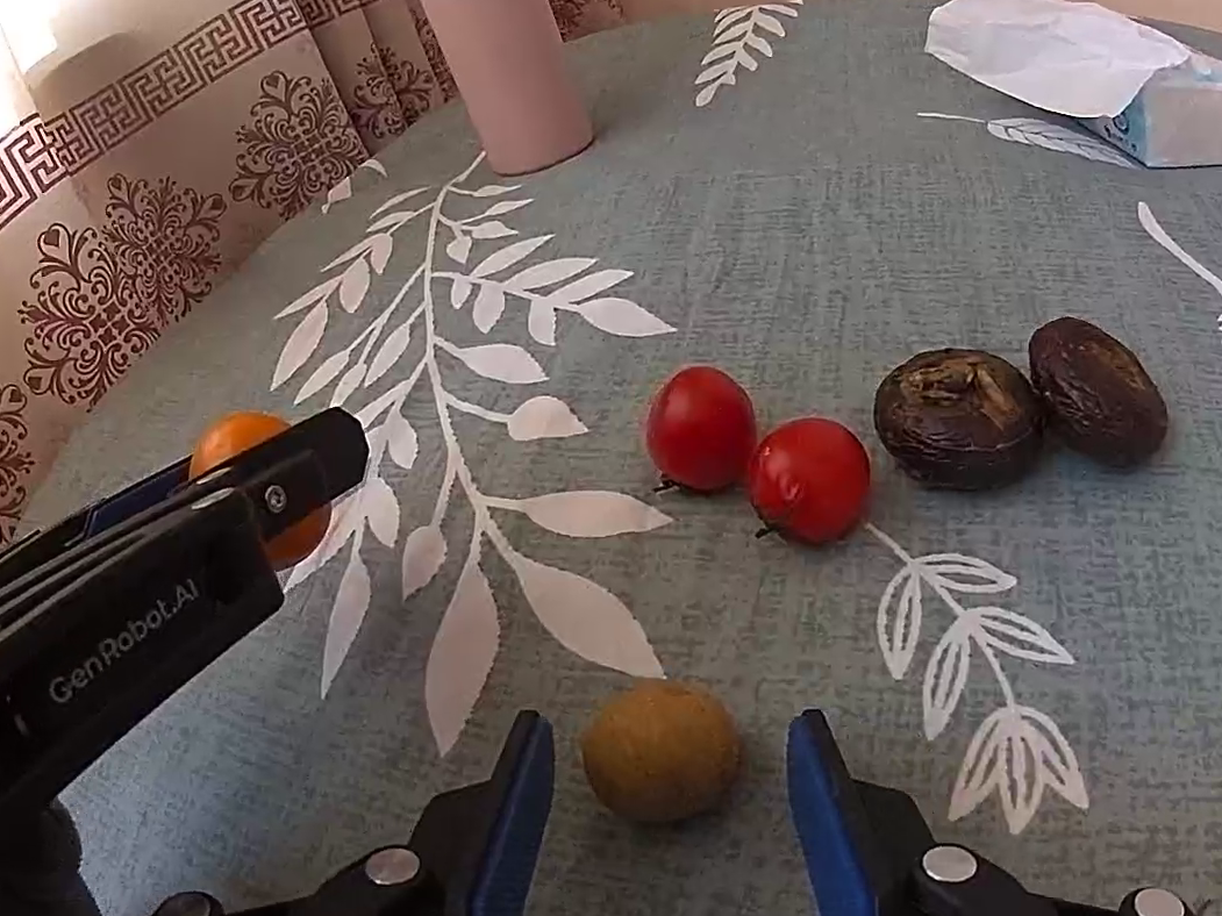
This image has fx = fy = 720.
> Tell me whether the orange at [236, 433] needs to go down or up in the image to reach the small brownish-yellow fruit at [662, 753].
Down
> If the small brownish-yellow fruit at [662, 753] were picked up and set down at the orange at [236, 433], which way would it have moved across the image: left or right?
Left
> Does the small brownish-yellow fruit at [662, 753] span less than 4 centimetres in width? Return a boolean.
True
